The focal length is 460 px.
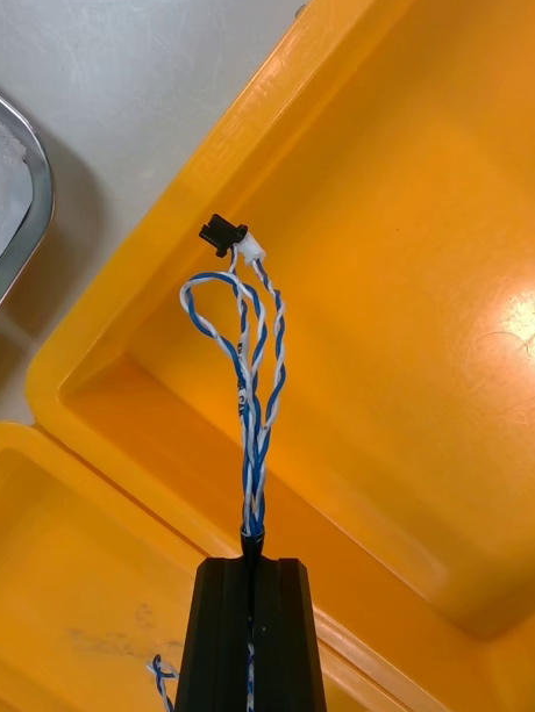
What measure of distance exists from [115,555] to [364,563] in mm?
160

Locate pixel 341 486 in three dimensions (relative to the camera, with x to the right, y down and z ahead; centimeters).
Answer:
(4.3, 7.6, 27.0)

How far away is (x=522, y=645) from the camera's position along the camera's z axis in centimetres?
29.1

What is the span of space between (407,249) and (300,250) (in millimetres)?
52

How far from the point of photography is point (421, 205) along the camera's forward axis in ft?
0.713

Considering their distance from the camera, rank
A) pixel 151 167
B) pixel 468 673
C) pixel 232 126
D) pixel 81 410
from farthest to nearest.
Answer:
pixel 468 673, pixel 151 167, pixel 81 410, pixel 232 126

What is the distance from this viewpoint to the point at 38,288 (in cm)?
24.7

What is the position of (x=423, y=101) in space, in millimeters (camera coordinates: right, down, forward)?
(70, -114, 204)

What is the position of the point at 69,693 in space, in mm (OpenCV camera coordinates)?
(-153, 261, 349)

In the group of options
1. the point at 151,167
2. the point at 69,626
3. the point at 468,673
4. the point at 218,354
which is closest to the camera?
the point at 151,167

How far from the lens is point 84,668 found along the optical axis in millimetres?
338

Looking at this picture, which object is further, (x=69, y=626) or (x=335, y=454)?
(x=69, y=626)

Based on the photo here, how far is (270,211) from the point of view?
22.3cm

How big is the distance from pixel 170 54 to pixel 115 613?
344 mm

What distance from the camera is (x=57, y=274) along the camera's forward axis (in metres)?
0.244

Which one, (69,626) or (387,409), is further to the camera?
(69,626)

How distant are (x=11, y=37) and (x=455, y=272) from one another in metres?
0.240

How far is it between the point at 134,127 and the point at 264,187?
70 millimetres

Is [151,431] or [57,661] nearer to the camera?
[151,431]

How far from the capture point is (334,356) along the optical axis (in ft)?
0.801

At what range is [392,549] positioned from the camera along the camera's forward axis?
283mm

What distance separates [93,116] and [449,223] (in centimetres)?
17.9

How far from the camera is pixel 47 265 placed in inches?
9.56
